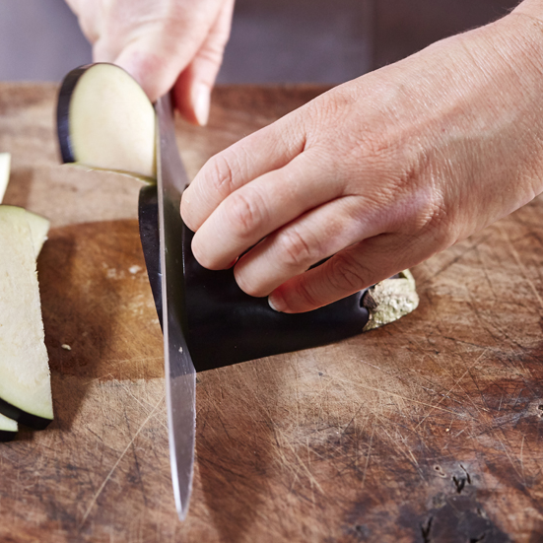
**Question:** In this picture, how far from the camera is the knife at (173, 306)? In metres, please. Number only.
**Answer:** 0.345

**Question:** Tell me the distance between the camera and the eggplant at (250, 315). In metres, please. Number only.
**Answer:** 0.352

